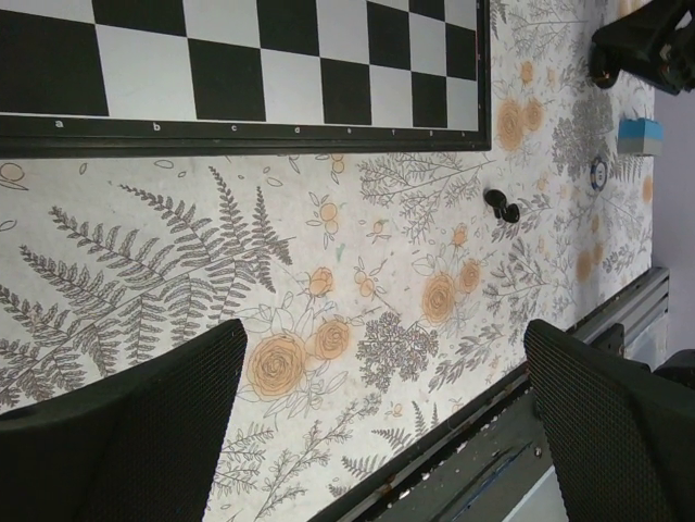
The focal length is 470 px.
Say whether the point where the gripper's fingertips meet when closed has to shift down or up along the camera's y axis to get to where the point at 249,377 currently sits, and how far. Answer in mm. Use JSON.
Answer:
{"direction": "down", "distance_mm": 47}

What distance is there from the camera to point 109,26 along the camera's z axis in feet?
0.645

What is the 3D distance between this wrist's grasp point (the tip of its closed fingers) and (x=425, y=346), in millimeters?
227

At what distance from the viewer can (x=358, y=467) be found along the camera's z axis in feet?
1.096

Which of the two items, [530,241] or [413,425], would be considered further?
[530,241]

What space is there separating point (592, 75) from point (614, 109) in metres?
0.076

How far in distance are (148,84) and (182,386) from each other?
0.499 ft

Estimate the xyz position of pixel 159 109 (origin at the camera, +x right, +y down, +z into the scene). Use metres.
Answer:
(-0.081, -0.065, 0.211)

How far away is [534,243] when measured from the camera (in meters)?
0.454

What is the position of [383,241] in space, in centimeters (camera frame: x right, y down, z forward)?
(2.6, -1.3, 32.7)

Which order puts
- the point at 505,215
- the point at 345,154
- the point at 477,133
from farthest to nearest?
the point at 505,215 > the point at 477,133 > the point at 345,154

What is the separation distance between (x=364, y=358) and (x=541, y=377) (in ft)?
0.682

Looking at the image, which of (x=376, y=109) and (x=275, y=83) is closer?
(x=275, y=83)

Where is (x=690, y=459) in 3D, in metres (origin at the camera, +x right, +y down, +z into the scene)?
(0.050, 0.029, 0.063)

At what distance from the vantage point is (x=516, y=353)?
45.3cm

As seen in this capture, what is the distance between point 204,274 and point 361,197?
0.372 feet

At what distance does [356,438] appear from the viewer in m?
0.330

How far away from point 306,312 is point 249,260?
0.168 feet

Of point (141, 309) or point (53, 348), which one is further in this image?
point (141, 309)

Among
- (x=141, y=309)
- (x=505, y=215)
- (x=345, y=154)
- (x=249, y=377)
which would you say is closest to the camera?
(x=141, y=309)

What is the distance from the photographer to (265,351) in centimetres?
27.8

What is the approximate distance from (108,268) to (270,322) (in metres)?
0.091

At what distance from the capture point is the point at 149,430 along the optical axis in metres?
0.092

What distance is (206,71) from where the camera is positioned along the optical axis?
221 mm

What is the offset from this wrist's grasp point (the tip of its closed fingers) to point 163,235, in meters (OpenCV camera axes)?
(-0.102, -0.033, 0.089)

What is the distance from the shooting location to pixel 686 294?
713 millimetres

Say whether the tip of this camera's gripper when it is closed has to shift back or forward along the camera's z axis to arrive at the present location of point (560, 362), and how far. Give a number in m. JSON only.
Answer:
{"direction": "back", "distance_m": 0.036}
